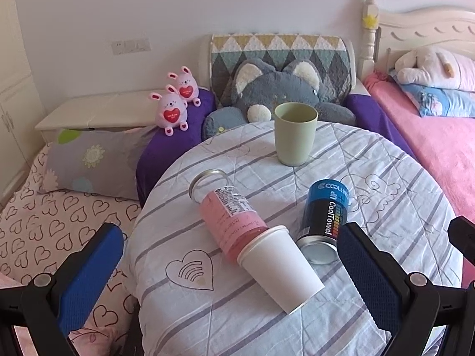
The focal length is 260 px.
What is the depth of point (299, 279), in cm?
24.8
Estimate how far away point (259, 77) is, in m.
1.05
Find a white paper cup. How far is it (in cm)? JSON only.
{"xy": [282, 267], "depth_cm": 25.8}
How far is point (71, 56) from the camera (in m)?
1.43
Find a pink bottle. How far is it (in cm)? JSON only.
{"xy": [230, 221], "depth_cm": 31.1}
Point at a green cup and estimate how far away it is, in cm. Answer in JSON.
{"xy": [295, 133], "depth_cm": 43.7}
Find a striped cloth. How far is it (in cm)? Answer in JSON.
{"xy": [234, 336], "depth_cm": 23.8}
